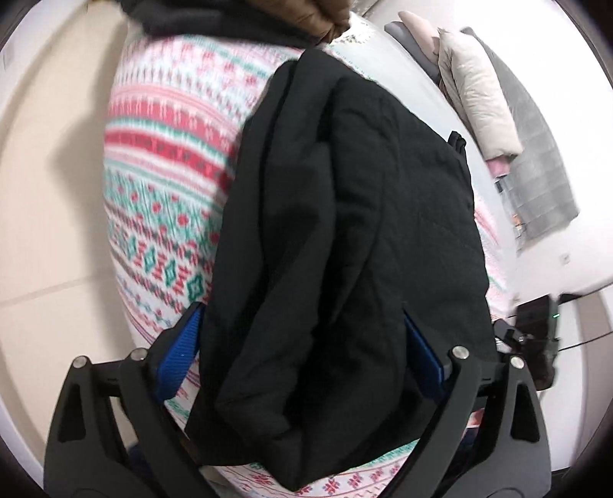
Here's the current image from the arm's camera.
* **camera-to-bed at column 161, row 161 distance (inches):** 5.0
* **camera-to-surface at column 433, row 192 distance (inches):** 6.9
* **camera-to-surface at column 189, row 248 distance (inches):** 4.9
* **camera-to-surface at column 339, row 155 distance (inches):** 4.8
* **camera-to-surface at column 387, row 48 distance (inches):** 27.6
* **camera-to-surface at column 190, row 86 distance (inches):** 5.8
